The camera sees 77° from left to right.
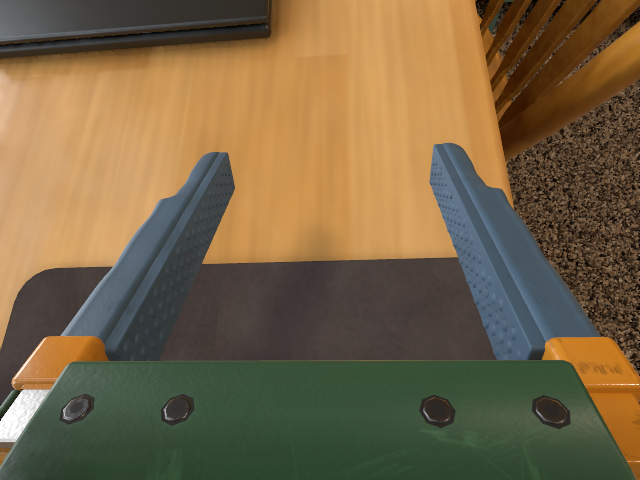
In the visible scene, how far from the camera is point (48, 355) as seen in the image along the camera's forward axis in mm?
78

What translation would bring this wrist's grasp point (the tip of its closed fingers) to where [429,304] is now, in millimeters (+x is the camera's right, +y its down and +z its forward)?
(52, 63, 41)

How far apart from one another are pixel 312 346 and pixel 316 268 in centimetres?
4.1

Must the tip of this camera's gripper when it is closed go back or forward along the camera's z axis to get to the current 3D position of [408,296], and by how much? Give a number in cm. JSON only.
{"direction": "forward", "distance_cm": 4.4}

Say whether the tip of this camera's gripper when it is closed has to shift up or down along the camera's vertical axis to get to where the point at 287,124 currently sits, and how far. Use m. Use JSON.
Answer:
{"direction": "up", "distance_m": 0.044}

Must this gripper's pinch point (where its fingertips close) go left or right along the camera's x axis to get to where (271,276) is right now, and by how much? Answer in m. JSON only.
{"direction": "left", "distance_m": 0.030}

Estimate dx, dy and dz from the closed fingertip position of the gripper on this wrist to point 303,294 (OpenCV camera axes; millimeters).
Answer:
(-13, 59, 50)

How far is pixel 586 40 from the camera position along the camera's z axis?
15.26 inches

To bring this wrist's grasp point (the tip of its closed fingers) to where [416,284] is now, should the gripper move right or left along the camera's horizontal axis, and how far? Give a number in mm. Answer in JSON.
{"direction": "right", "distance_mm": 46}

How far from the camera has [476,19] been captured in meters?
0.280

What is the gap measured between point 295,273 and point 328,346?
0.140ft

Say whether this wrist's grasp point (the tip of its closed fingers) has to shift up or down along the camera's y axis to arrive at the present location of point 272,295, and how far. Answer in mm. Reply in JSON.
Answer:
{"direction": "down", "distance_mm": 60}

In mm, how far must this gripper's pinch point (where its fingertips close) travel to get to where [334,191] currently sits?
74

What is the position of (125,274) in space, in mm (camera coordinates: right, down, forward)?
(-48, 9, 101)

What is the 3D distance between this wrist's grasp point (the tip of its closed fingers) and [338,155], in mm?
86

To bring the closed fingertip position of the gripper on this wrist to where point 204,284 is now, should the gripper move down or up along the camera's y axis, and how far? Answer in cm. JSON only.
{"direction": "down", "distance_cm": 5.4}

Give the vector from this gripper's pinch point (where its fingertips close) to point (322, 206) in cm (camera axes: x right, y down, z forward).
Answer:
(-0.3, 1.0, 7.1)

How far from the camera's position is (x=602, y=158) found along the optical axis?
41.00 inches

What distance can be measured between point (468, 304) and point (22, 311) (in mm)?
243

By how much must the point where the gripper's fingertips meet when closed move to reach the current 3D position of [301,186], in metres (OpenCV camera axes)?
(-0.015, -0.002, 0.077)
